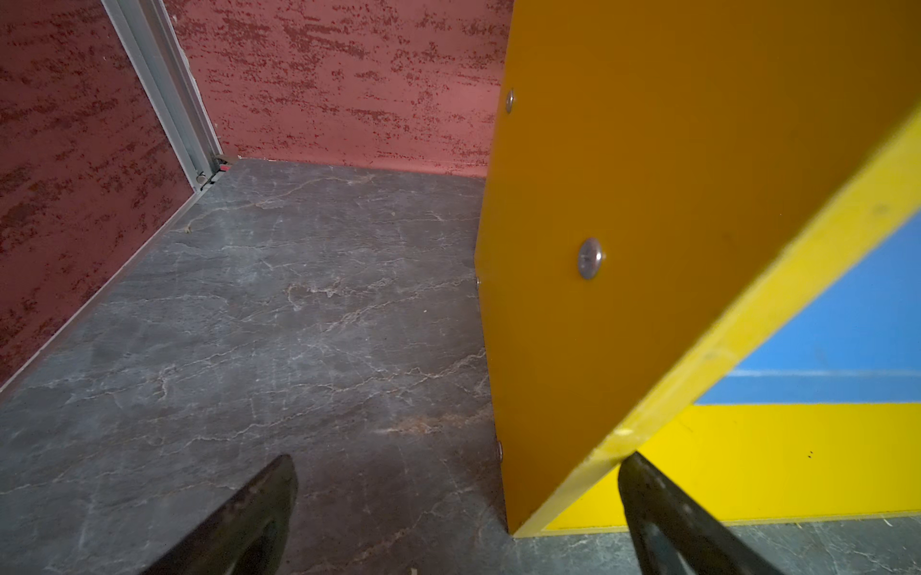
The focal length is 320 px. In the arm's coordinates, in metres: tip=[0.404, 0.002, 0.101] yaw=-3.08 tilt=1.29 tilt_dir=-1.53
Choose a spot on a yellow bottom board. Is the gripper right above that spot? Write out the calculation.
Yellow bottom board: at (769, 464)
Where the gripper would land: (437, 548)
Gap right in the image ≈ 0.201 m
Gap up in the image ≈ 0.040 m
Image right, in the arm's axes = (cos(yaw), sin(yaw)) = (cos(-3.08), sin(-3.08)) = (-0.998, -0.062)
Image up, in the arm's axes = (-sin(yaw), cos(yaw)) = (0.062, -0.998)
Move = gap right · image right + gap up · image up = 0.201 · (-0.998, -0.062) + 0.040 · (0.062, -0.998) = (-0.198, -0.052) m
Target = tip + move = (0.404, 0.002) + (-0.198, -0.052) = (0.206, -0.050) m
Distance to move = √((-0.198)² + (-0.052)²) = 0.205 m
Lined up (within 0.02 m)? 0.205 ≥ 0.02, so no
